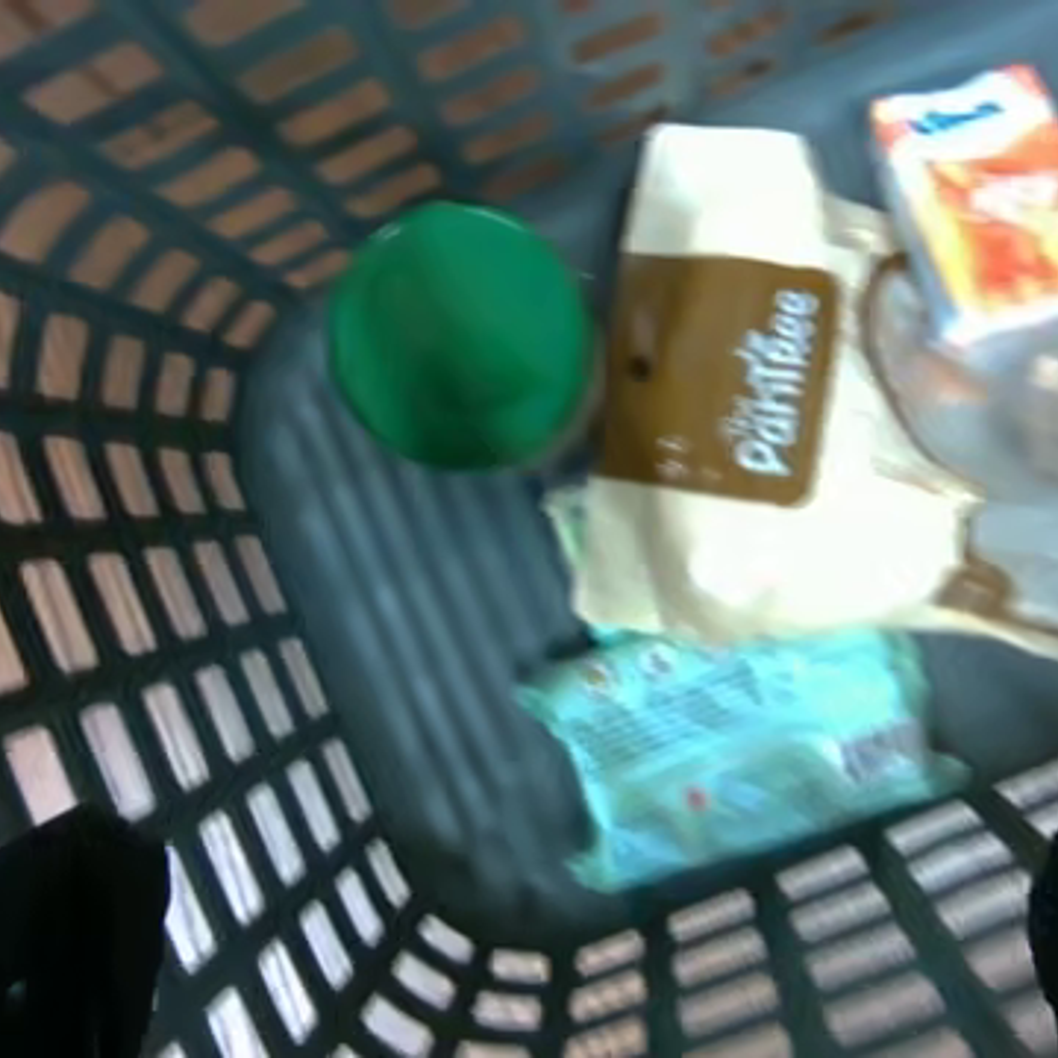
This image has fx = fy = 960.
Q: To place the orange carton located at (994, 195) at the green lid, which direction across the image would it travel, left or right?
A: left
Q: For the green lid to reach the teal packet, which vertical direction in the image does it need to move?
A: down
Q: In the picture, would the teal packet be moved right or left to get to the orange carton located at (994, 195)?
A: right
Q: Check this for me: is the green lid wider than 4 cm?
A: Yep.
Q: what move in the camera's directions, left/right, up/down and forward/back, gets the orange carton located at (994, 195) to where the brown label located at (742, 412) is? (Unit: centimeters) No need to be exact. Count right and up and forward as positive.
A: -8, -7, -1
